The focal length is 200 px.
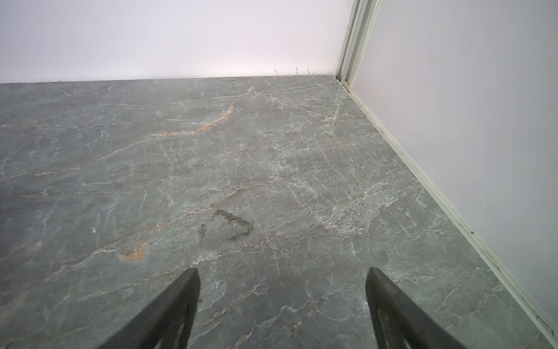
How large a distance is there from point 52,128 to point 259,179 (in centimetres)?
28.3

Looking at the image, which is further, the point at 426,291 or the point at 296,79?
the point at 296,79

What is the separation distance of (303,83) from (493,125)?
0.909ft

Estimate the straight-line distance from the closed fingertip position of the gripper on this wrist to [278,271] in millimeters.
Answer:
72

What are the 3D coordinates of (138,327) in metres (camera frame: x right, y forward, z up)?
(-0.044, 0.061, -0.045)

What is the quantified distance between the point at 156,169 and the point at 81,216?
73 mm

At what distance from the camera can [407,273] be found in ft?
0.55

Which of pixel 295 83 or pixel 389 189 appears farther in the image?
pixel 295 83

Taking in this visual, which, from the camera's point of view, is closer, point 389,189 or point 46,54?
point 389,189

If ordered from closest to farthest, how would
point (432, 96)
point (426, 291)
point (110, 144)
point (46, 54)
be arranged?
point (426, 291) < point (110, 144) < point (432, 96) < point (46, 54)

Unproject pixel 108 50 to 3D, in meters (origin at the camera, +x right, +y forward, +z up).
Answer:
(-0.285, 0.326, 0.188)

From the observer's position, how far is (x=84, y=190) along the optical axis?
7.85 inches

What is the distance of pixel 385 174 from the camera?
0.24 m

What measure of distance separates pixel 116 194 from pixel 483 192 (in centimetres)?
40.4

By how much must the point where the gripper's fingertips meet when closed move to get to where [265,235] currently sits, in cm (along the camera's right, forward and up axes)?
(-1.3, 8.6, -0.4)

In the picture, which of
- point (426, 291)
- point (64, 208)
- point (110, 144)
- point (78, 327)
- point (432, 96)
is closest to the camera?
point (78, 327)

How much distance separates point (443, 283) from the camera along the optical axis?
16.5 cm

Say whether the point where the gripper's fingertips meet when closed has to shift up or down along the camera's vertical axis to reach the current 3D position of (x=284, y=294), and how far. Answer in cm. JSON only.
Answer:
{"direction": "down", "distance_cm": 3.8}

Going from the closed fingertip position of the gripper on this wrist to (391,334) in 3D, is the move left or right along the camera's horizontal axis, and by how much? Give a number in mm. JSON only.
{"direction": "right", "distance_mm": 44}

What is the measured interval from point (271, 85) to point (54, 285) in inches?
14.03

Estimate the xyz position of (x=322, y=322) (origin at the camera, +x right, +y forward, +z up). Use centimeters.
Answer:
(3.1, 14.2, -10.2)

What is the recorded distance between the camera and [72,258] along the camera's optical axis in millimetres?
157

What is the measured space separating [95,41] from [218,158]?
29.7cm

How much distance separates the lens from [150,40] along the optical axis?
332 millimetres

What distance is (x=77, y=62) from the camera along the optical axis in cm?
32.5

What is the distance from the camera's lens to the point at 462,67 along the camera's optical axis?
0.809ft

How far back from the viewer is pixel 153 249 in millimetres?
166
